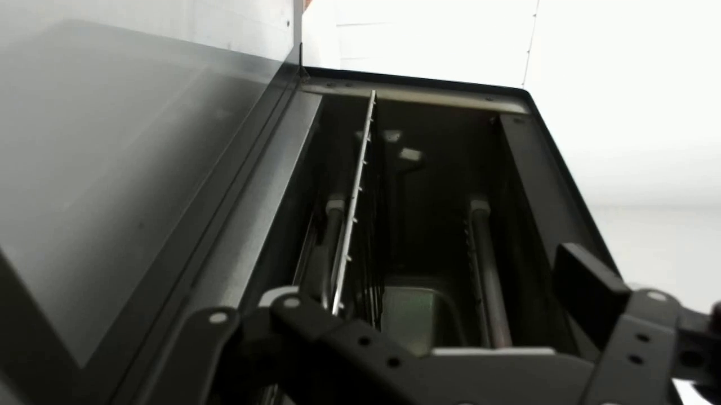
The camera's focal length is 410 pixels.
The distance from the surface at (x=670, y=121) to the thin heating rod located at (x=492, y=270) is 103.7 cm.
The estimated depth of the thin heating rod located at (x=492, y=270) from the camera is 30.3 cm.
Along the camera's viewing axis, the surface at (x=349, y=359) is 8.5 cm out.
